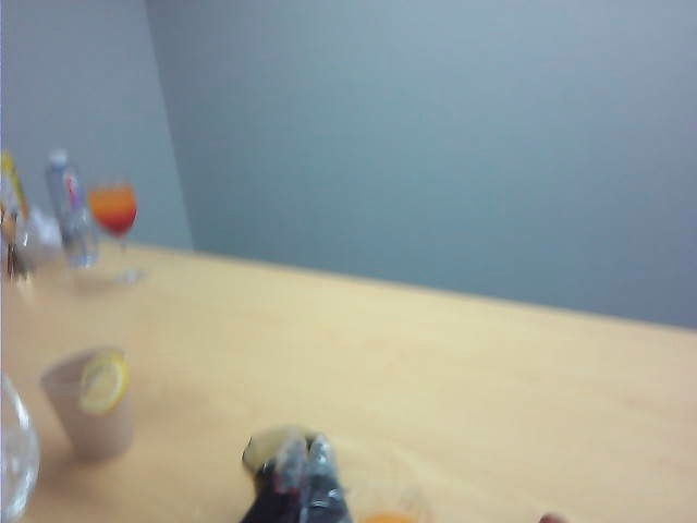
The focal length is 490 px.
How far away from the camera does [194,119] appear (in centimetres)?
234.1

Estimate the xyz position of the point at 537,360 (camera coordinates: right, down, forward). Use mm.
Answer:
(221, 121, 600)

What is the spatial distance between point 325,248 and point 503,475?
176.3cm

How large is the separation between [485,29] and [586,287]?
2.902 feet

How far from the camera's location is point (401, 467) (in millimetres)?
448

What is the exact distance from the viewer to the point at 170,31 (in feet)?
7.352

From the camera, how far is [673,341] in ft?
2.043

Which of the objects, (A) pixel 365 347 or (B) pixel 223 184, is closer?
(A) pixel 365 347

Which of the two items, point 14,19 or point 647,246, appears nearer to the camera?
point 647,246

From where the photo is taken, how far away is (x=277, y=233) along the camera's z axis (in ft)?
7.516

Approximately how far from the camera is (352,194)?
1.984 metres

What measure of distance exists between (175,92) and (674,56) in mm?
2001

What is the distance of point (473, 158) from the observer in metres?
1.680

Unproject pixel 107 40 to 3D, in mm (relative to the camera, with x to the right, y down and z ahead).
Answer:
(-1045, -925, 2100)

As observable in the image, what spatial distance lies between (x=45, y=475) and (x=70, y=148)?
1.918 m

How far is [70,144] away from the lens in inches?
80.15
